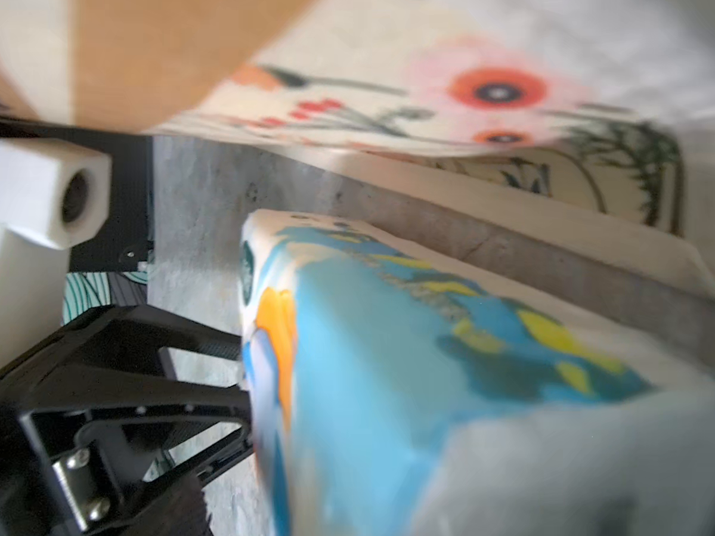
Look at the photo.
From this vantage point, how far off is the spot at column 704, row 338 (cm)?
8.2 cm
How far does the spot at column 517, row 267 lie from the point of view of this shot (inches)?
4.6 in
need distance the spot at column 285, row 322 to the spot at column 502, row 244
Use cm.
7.0 cm
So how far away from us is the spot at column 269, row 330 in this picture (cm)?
9.5 cm
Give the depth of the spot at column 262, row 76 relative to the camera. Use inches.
2.4 in
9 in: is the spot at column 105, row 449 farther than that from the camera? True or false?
false
